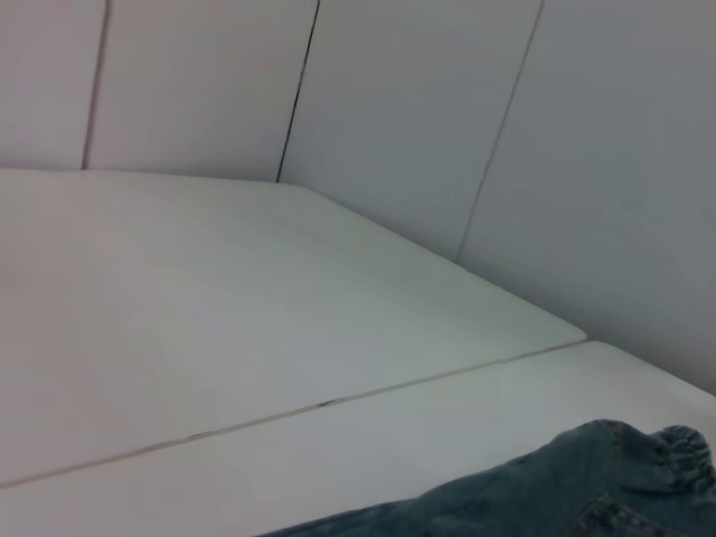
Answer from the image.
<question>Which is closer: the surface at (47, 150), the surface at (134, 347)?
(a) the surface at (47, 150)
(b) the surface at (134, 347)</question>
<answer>b</answer>
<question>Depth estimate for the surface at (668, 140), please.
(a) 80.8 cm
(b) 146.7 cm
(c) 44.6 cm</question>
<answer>a</answer>
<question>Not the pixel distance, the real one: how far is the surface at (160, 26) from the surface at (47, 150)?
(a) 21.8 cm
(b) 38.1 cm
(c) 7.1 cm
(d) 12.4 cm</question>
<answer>a</answer>
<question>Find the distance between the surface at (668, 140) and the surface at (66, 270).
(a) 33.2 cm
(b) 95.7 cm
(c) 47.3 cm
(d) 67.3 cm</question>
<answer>d</answer>
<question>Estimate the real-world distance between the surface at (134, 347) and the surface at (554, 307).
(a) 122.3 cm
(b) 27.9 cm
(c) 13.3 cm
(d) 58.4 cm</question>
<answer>d</answer>
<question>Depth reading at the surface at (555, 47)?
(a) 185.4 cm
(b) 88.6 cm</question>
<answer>b</answer>
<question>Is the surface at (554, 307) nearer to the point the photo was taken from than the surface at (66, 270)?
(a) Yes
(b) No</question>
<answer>b</answer>
